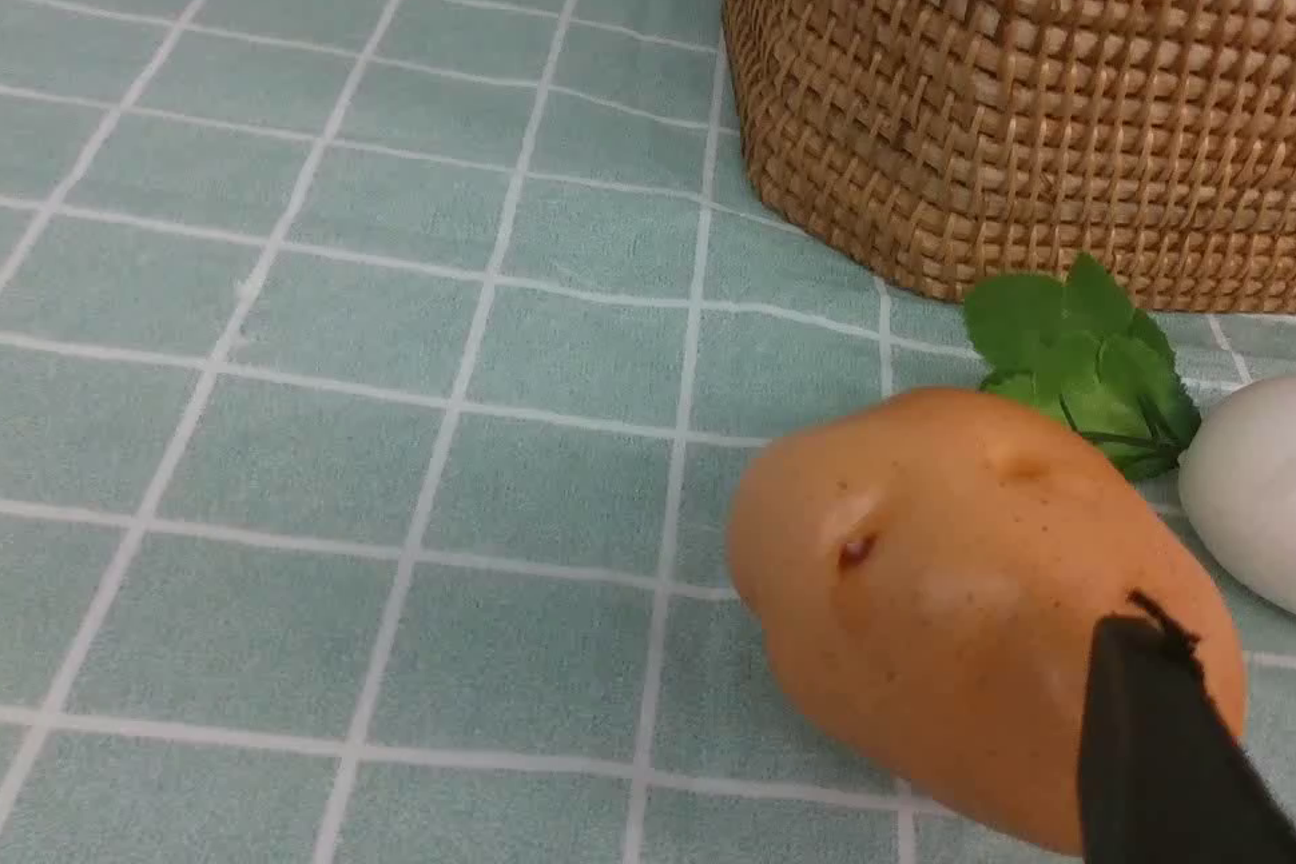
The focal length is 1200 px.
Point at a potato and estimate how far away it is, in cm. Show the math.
Position in the image: (943, 534)
Edges: (837, 737), (1127, 483)
Size in pixels = √((1127 − 837)² + (737 − 483)²) = 386 px
Actual size ≈ 6.4 cm
Distance from the camera = focal length × actual size / size in pixels = 1200 × 6.4 / 386 = 19.9 cm
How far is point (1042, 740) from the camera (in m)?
0.174
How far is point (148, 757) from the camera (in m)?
0.194
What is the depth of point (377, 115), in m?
0.315
